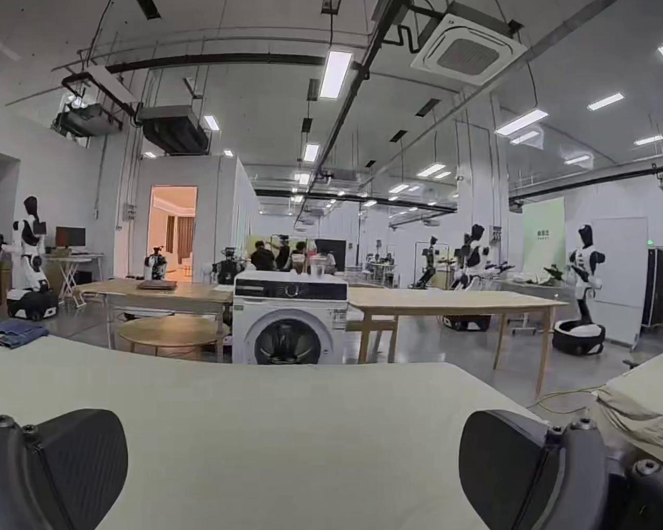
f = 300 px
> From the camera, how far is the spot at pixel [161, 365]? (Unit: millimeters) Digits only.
874
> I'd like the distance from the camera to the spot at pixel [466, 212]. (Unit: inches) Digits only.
251.6
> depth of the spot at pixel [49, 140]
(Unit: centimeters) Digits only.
329.8
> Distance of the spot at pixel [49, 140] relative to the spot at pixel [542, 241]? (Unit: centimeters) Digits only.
867.4
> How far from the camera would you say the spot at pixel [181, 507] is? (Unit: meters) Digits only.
0.313
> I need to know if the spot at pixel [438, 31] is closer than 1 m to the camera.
no
